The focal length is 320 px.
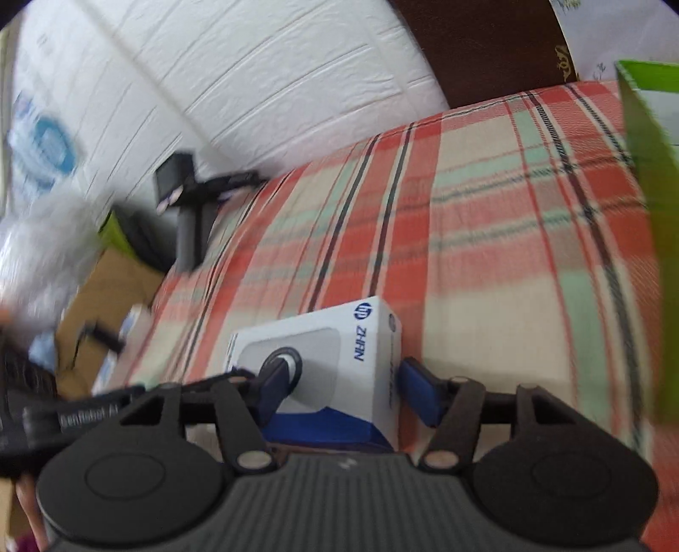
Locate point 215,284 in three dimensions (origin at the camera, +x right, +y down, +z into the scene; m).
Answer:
(-0.143, -0.009, 0.320)

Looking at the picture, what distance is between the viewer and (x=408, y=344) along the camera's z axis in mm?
165

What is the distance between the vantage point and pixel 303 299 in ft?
0.774

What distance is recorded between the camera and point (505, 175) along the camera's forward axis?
196 millimetres

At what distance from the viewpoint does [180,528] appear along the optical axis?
0.112 ft

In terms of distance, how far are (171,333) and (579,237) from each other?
1.343 ft

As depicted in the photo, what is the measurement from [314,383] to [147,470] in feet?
0.291

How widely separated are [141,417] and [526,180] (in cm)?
23.9

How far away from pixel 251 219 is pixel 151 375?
23.6 cm

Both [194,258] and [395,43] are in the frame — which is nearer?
[395,43]

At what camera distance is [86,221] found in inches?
21.35

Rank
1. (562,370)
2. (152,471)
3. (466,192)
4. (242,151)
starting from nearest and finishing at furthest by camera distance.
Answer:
(152,471)
(562,370)
(466,192)
(242,151)

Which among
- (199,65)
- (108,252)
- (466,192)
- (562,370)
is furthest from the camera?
(108,252)

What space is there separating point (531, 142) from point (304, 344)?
22.6 centimetres

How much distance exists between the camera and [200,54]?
0.318 meters

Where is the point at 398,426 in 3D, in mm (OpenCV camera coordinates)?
(23, 61, 135)

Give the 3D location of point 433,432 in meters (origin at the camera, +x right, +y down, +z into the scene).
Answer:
(0.038, 0.062, 0.127)

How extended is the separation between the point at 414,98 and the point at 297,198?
19.5 cm

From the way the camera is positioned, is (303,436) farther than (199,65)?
No

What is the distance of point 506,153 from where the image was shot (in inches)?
8.22

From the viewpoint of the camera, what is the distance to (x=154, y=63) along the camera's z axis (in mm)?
326

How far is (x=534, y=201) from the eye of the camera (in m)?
0.167

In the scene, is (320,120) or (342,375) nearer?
(342,375)
